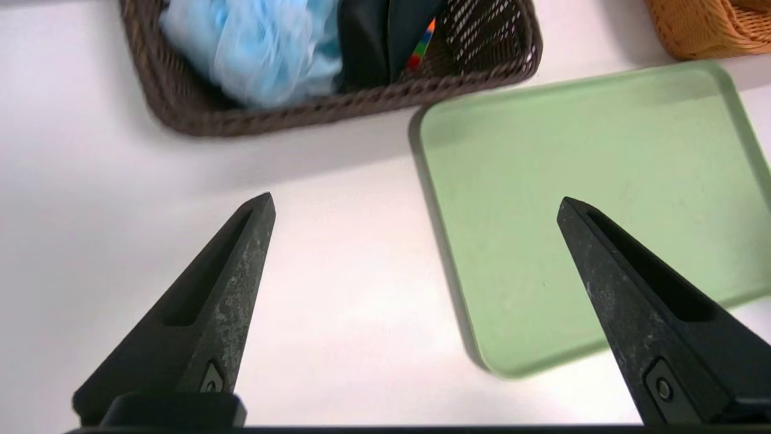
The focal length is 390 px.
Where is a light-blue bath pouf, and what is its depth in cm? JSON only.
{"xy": [264, 48], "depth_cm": 27.0}
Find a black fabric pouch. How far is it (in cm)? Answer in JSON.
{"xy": [379, 35], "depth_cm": 27.8}
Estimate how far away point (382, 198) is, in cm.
36.9
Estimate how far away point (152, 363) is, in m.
0.07
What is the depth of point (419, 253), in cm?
36.4
